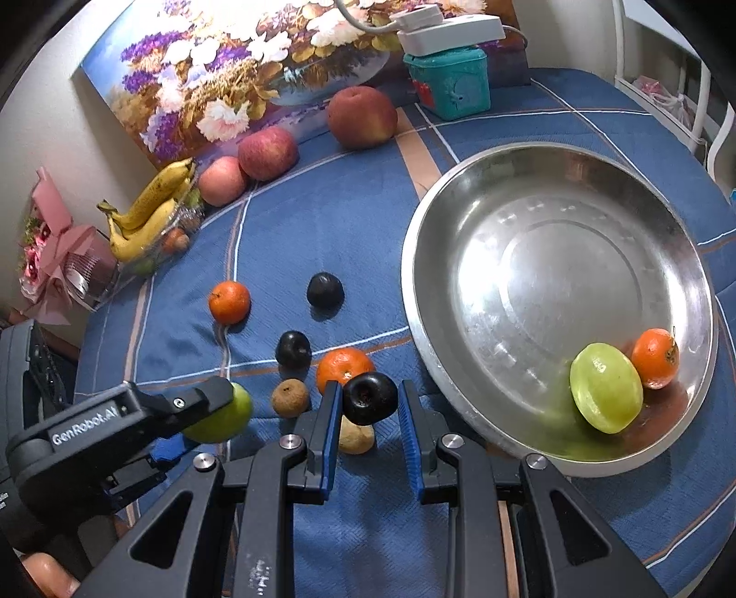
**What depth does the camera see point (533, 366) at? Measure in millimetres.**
147 millimetres

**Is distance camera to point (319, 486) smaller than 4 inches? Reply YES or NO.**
YES

